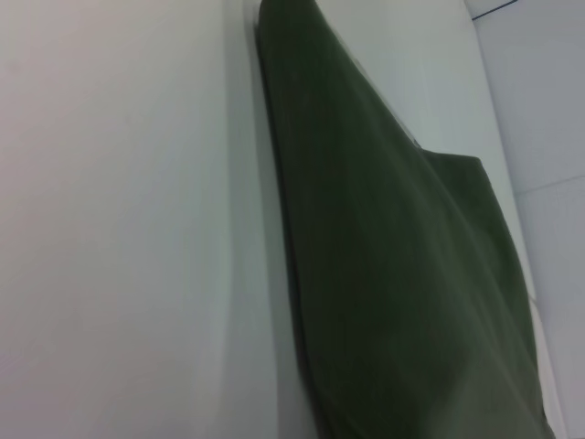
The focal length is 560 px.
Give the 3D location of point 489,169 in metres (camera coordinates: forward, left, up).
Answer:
(0.744, -0.270, 0.071)

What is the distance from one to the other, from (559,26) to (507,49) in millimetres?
87

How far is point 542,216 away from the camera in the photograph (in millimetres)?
860

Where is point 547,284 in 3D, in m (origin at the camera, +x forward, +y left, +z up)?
(0.821, -0.381, -0.091)

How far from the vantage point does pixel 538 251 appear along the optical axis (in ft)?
2.768

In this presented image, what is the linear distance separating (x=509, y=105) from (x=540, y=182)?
6.10 inches

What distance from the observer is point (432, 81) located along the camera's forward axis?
0.583 m

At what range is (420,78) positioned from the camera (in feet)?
1.757

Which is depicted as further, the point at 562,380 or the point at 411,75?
the point at 562,380

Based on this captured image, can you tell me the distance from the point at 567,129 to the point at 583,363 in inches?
14.21

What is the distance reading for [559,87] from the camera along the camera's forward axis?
91.2 cm

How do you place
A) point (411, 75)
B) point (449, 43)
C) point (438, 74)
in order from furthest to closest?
point (449, 43)
point (438, 74)
point (411, 75)

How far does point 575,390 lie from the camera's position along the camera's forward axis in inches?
29.75

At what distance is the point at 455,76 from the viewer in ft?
2.324

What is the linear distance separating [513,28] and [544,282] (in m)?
0.462

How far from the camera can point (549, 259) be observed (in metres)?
0.832

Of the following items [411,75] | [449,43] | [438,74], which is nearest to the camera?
[411,75]

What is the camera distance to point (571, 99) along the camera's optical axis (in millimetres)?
894

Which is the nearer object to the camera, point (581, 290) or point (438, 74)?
point (438, 74)

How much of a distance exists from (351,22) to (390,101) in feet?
0.217

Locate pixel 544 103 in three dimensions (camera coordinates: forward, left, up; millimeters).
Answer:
(918, -421, 195)

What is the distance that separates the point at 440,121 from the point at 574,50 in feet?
1.672

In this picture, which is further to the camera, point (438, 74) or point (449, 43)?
point (449, 43)
